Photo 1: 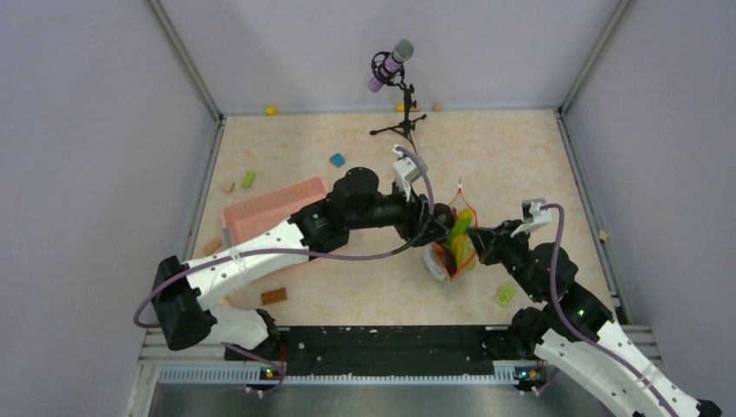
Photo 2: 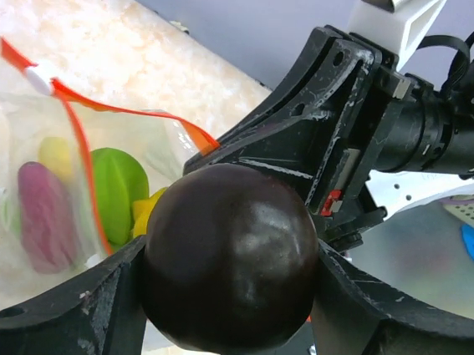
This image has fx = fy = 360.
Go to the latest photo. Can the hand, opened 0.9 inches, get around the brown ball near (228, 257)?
no
